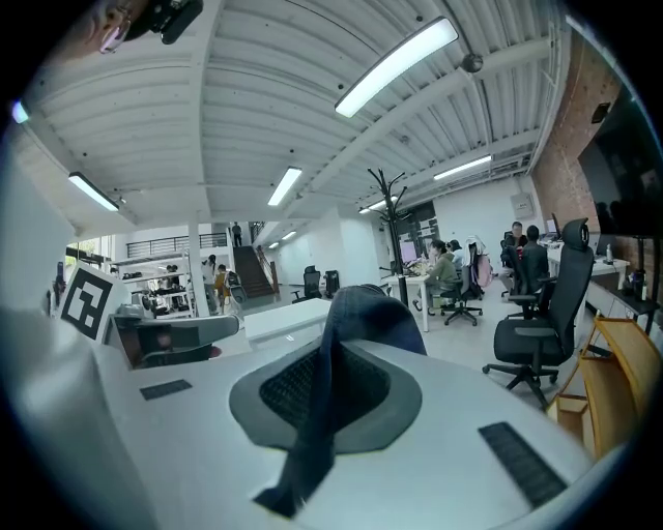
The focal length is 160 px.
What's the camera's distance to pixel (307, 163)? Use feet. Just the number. 7.7
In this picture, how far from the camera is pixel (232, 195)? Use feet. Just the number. 9.1
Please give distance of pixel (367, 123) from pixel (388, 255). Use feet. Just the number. 13.1
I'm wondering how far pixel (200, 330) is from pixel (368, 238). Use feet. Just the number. 15.8
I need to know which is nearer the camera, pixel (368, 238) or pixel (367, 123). pixel (367, 123)
